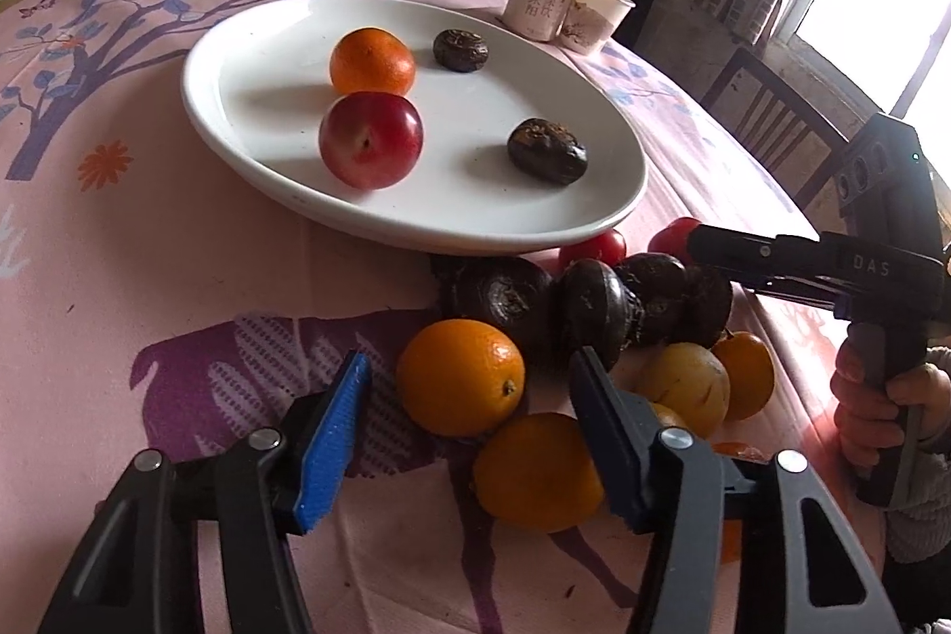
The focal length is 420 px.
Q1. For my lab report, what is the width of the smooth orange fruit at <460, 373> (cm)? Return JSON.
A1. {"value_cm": 3.7}

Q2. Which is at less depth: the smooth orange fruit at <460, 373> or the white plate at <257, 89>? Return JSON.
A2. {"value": "smooth orange fruit"}

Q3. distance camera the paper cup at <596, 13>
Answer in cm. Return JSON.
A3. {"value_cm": 38.8}

